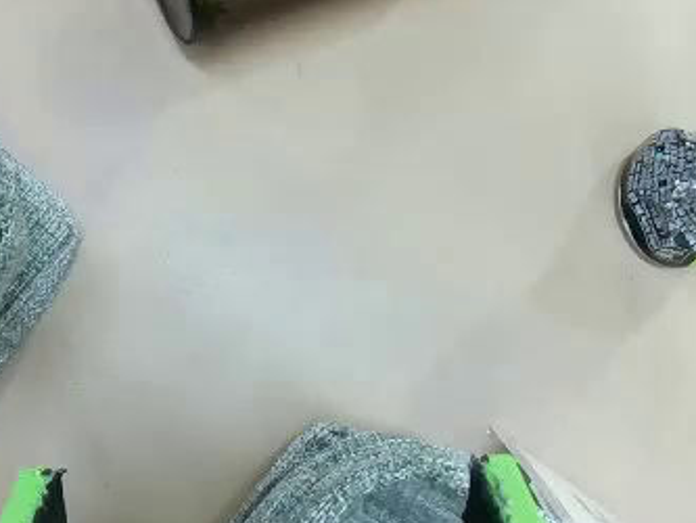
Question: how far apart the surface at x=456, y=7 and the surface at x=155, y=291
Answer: About 17.6 cm, straight-line.

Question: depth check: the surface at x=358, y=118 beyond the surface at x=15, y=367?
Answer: Yes

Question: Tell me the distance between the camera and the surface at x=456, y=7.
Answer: Estimated at 31.4 cm.

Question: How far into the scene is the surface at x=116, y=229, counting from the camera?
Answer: Around 26.1 cm.

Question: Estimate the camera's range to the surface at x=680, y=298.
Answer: Roughly 32.1 cm.

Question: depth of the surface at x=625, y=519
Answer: Estimated at 29.8 cm.

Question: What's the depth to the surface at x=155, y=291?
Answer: About 26.2 cm.

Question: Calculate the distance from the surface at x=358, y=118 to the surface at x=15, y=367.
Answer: About 16.0 cm, straight-line.

